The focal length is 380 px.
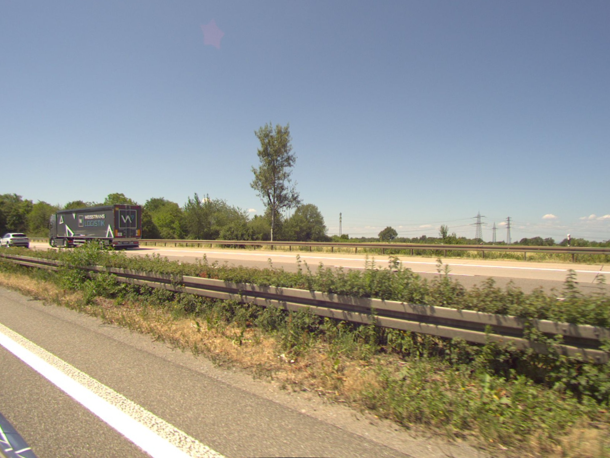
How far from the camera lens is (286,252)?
29932mm

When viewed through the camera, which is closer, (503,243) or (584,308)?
(584,308)

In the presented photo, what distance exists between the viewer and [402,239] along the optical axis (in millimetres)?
26146

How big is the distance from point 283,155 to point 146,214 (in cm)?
1304

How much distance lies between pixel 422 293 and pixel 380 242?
18439mm

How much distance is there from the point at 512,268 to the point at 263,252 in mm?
18682

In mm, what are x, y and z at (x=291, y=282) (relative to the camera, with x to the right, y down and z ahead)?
(-448, 1652, 12192)

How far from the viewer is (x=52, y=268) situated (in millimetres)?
10776

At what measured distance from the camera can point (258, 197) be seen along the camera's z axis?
113ft

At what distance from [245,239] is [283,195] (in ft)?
18.4

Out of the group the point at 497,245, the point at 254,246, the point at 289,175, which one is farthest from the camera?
the point at 289,175

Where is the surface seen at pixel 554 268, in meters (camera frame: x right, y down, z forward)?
(10.29, 1.56, 16.06)

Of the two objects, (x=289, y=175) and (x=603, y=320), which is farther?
(x=289, y=175)

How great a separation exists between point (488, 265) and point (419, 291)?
8.89 metres

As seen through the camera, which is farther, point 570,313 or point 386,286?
point 386,286

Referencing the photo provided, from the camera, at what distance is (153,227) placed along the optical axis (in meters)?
33.7

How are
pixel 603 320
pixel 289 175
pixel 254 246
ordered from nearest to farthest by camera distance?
pixel 603 320 → pixel 254 246 → pixel 289 175

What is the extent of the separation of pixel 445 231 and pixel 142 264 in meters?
21.0

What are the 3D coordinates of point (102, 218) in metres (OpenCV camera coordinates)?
(-18.57, -0.94, 34.30)

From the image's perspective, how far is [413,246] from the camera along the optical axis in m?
23.1

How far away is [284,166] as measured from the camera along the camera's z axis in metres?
36.0

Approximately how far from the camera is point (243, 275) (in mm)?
14306

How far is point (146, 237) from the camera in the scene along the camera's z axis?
3298 cm
